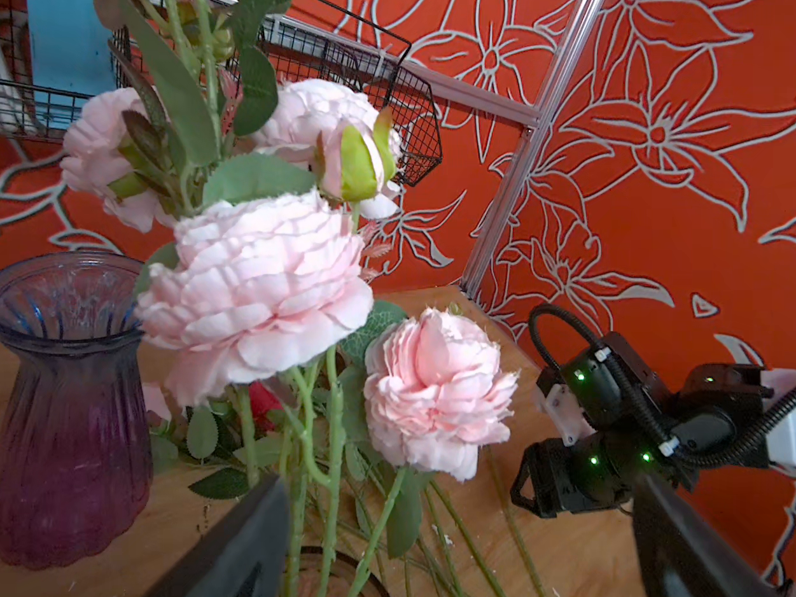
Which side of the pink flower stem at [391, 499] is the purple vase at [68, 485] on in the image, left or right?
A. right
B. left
B
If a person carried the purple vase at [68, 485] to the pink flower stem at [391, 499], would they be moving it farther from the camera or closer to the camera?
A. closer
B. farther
A
